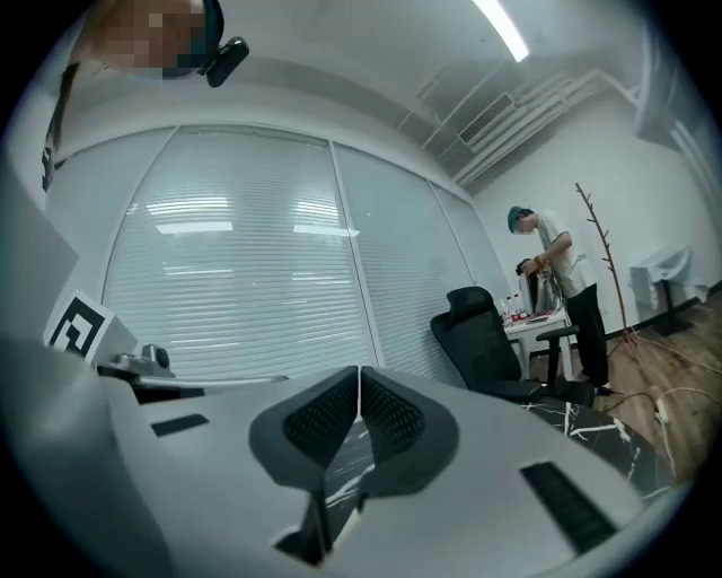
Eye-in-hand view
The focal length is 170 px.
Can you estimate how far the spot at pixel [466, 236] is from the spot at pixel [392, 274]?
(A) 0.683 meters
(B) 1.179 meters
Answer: (B) 1.179 meters
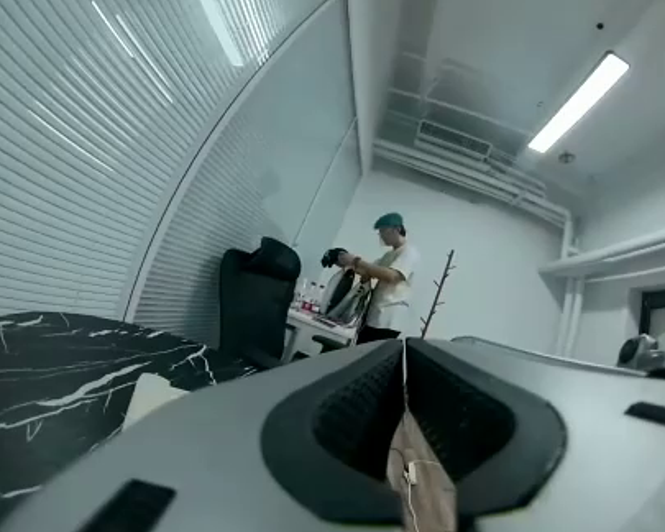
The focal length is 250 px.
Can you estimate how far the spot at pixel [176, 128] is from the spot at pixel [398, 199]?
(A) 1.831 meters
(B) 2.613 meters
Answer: (B) 2.613 meters
